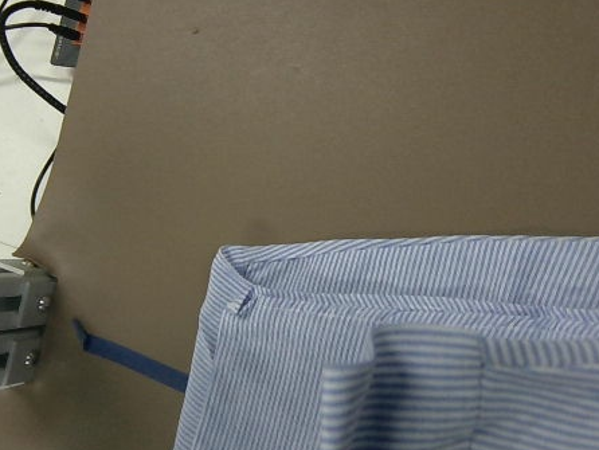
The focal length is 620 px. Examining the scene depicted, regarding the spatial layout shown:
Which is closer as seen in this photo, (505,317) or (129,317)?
(505,317)

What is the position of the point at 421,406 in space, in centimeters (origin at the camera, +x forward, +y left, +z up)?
(23.5, -4.4, -6.6)

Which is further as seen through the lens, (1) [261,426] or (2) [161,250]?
(2) [161,250]

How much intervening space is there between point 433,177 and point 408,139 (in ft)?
0.072

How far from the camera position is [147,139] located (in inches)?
13.66

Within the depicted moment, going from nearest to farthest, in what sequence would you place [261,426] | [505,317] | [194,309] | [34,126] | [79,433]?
[505,317] < [261,426] < [194,309] < [79,433] < [34,126]

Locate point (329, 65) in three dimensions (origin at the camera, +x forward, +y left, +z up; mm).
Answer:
(309, -15, 81)

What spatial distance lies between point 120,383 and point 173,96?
16.2cm

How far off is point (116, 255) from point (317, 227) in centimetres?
12.2

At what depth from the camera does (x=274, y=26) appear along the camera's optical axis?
322mm

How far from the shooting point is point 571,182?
266mm

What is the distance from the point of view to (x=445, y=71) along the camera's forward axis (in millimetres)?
287

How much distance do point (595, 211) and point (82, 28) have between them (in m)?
0.381

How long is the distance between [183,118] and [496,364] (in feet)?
0.663

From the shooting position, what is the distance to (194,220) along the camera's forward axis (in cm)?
33.3

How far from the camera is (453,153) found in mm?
284

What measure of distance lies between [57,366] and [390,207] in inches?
8.44

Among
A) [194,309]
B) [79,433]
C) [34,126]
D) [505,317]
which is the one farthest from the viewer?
[34,126]

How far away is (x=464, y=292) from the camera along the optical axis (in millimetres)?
275

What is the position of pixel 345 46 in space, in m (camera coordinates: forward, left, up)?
(0.306, -0.023, 0.089)

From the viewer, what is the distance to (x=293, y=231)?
311 millimetres

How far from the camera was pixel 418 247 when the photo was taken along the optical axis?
0.935 feet

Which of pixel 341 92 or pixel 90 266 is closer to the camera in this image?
pixel 341 92
